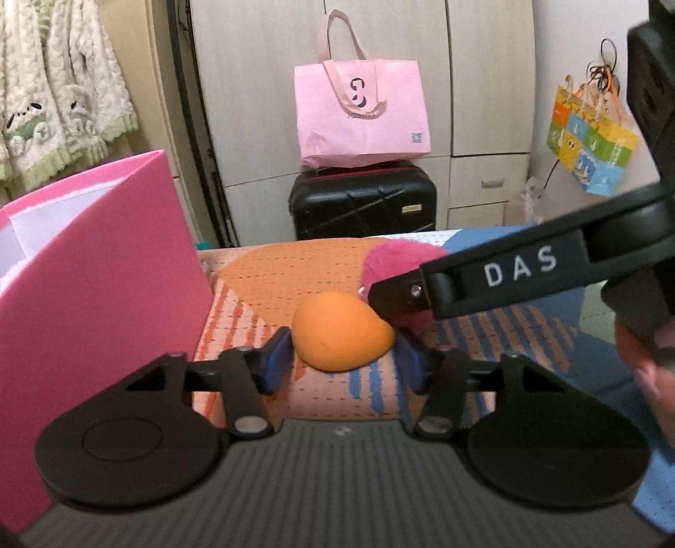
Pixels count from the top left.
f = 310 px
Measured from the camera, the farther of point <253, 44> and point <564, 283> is point <253, 44>.
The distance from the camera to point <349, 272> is 22.8 cm.
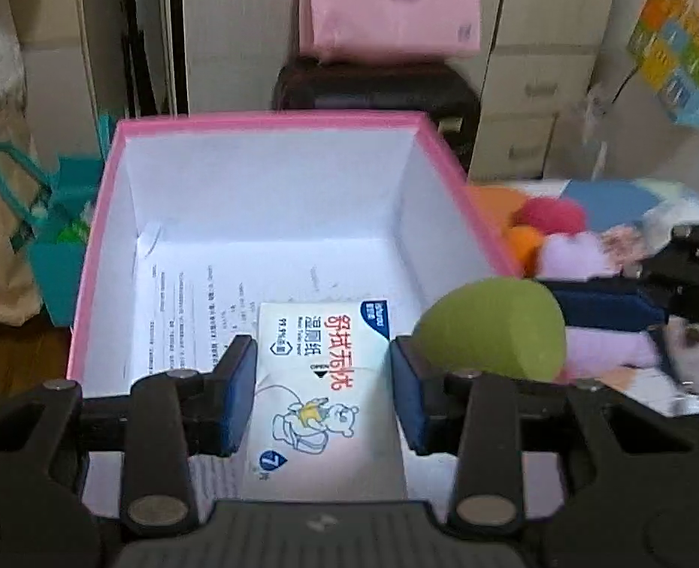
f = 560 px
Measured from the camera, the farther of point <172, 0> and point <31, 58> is point <31, 58>.
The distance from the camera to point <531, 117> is 135.3 cm.
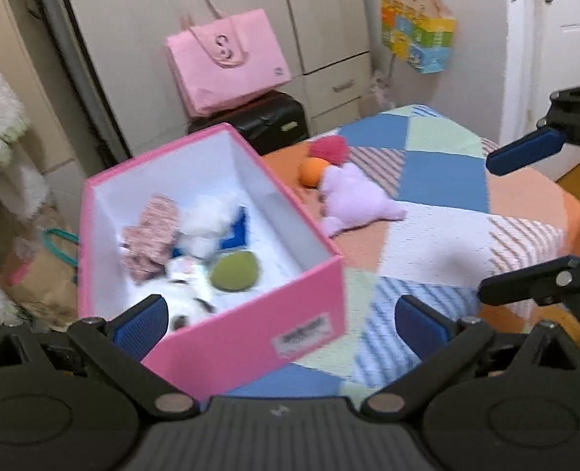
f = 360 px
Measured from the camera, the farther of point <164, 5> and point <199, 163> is point <164, 5>.
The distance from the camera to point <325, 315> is 29.3 cm.
